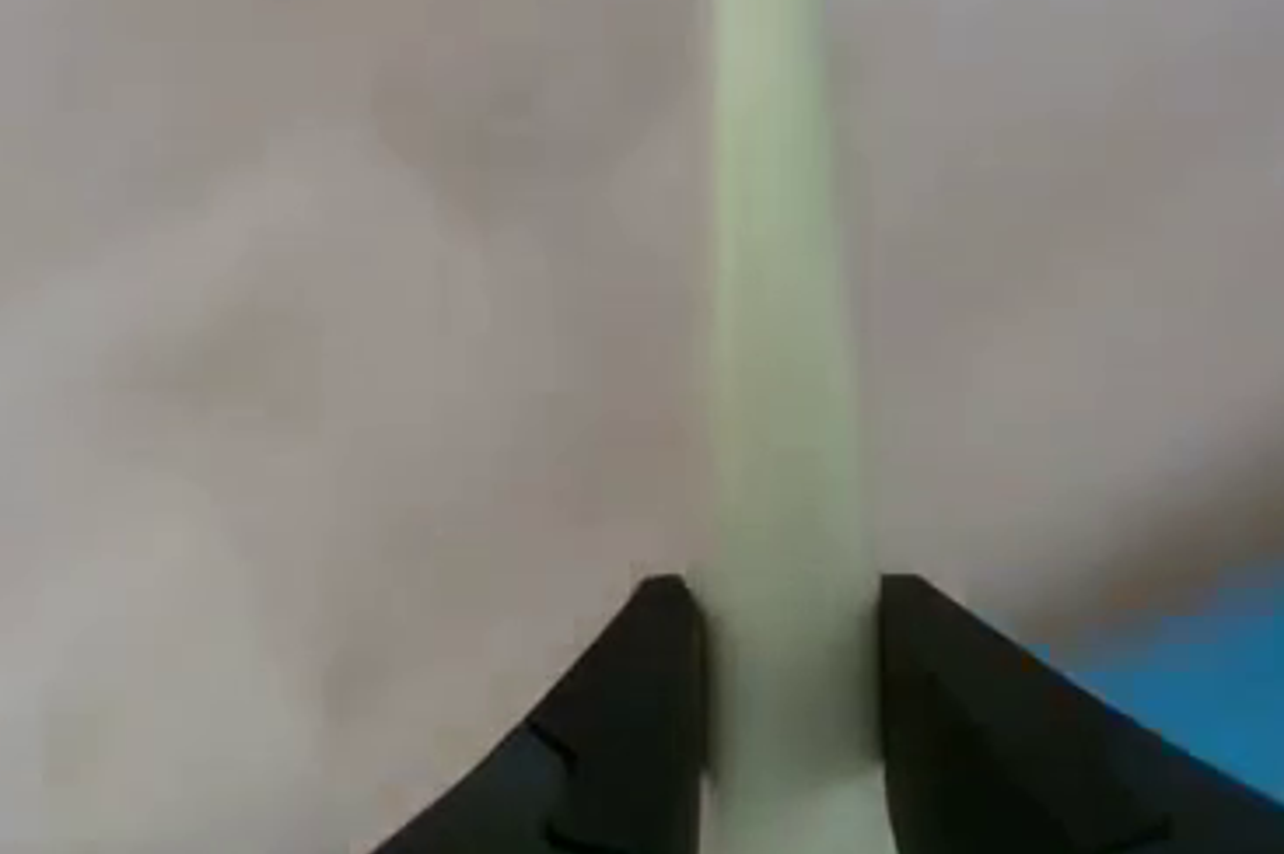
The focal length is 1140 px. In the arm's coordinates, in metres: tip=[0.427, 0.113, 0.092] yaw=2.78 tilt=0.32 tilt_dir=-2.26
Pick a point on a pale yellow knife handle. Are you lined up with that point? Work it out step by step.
Pale yellow knife handle: pixel (771, 302)
Spot straight below the gripper: (771, 614)
Offset right in the image ≈ -0.001 m
Offset up in the image ≈ 0.029 m
Image right, in the arm's axes = (cos(yaw), sin(yaw)) = (cos(2.78), sin(2.78)) = (-0.935, 0.354)
Image up, in the arm's axes = (-sin(yaw), cos(yaw)) = (-0.354, -0.935)
Move = offset right · image right + offset up · image up = -0.001 · (-0.935, 0.354) + 0.029 · (-0.354, -0.935) = (-0.009, -0.027) m
Target = tip + move = (0.427, 0.113) + (-0.009, -0.027) = (0.418, 0.086) m
Distance to move = √((-0.009)² + (-0.027)²) = 0.028 m
Lined up (within 0.02 m)? 0.028 ≥ 0.02, so no
